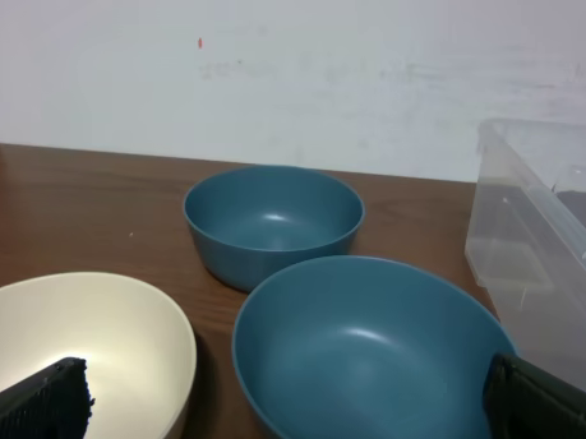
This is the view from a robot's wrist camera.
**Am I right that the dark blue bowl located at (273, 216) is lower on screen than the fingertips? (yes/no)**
no

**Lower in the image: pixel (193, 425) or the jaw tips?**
pixel (193, 425)

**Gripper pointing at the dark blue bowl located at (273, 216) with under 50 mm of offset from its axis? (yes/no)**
no

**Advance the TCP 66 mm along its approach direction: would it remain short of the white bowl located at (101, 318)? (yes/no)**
yes

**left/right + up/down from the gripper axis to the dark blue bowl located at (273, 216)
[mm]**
left by 5, down by 119

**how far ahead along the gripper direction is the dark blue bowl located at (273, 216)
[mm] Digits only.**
356

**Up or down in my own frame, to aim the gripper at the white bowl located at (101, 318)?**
down

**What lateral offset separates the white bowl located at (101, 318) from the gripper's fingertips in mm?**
left by 125

